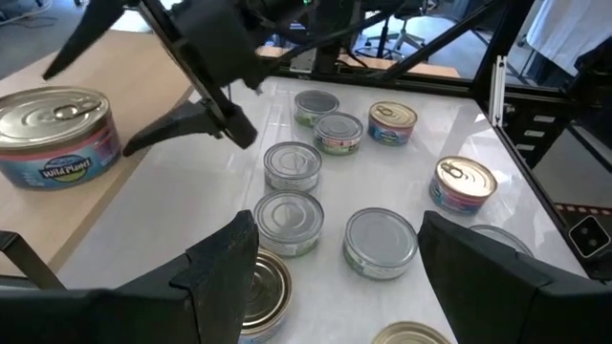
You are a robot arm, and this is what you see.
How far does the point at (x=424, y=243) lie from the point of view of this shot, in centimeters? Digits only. 10.0
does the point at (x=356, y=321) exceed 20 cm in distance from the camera Yes.
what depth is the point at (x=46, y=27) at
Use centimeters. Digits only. 279.4
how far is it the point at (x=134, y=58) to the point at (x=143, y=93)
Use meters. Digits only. 0.099
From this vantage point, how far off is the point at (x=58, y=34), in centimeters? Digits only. 268.6
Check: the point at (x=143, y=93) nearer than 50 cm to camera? Yes.
